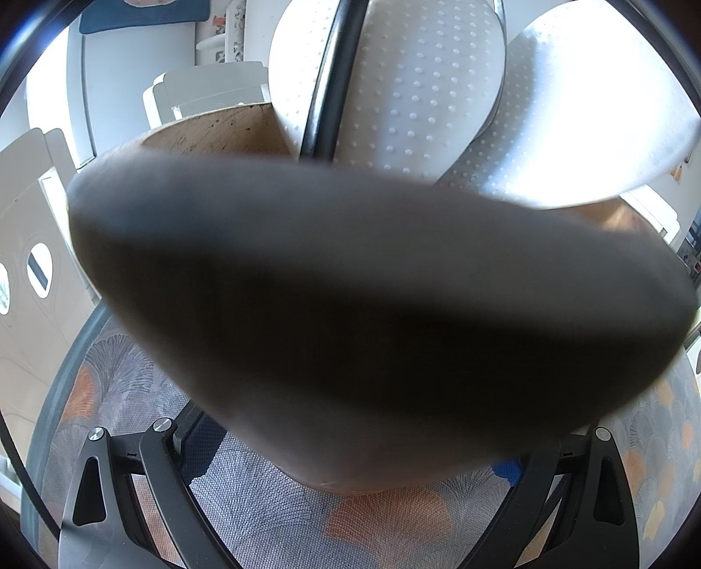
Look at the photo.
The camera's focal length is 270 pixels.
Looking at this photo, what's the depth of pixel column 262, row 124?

13.4 centimeters.

